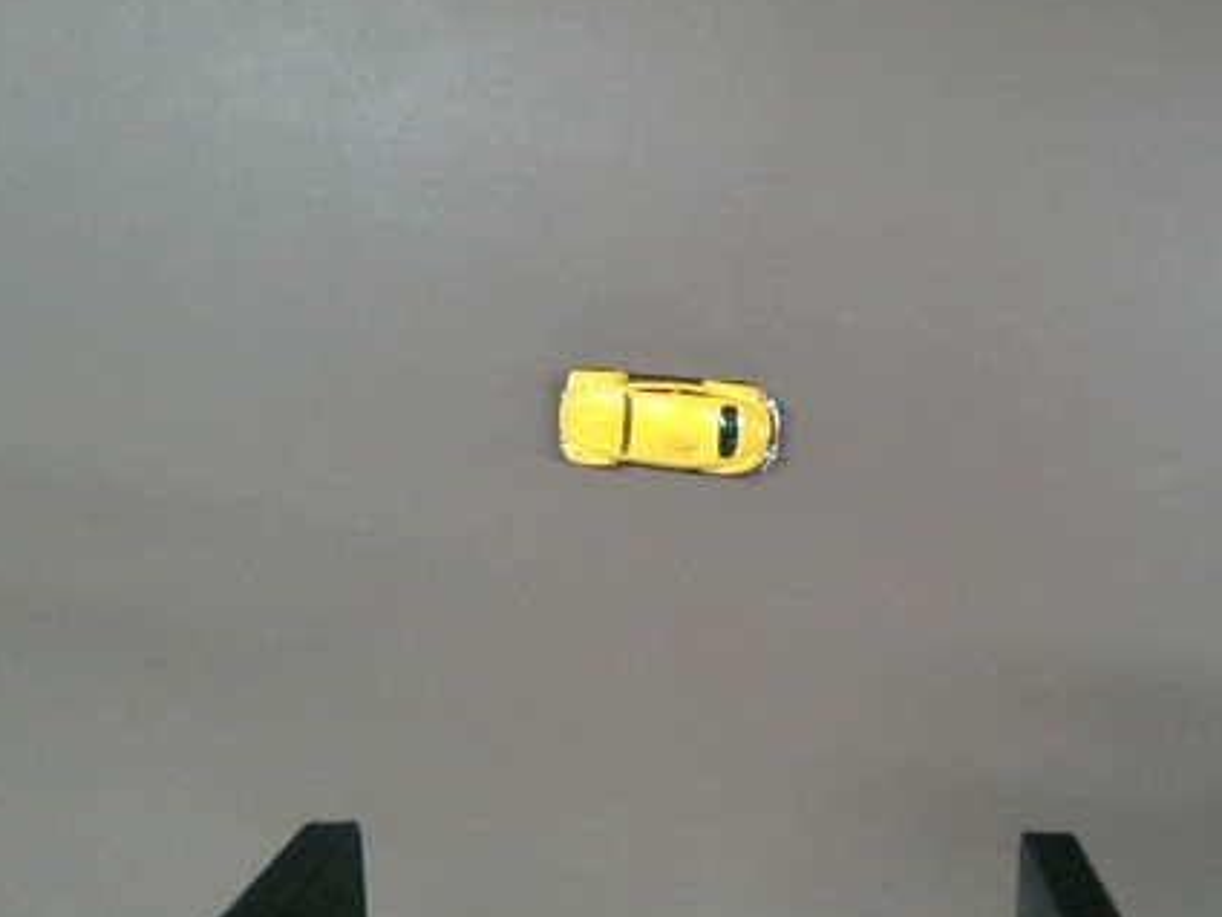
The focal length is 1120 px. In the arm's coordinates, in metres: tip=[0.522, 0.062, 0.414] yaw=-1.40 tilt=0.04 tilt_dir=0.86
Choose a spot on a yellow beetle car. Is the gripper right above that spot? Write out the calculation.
Yellow beetle car: pixel (655, 422)
Spot straight below the gripper: (767, 497)
Offset right in the picture ≈ -0.052 m
Offset up in the picture ≈ 0.041 m
Picture right, in the arm's axes = (cos(yaw), sin(yaw)) = (cos(-1.40), sin(-1.40)) = (0.170, -0.985)
Picture up, in the arm's axes = (-sin(yaw), cos(yaw)) = (0.985, 0.170)
Move = offset right * picture right + offset up * picture up = -0.052 * (0.170, -0.985) + 0.041 * (0.985, 0.170) = (0.032, 0.058) m
Goal = tip + move = (0.522, 0.062) + (0.032, 0.058) = (0.554, 0.120) m
Distance to move = sqrt(0.032^2 + 0.058^2) = 0.066 m
Lined up (within 0.02 m)? 0.066 >= 0.02, so no
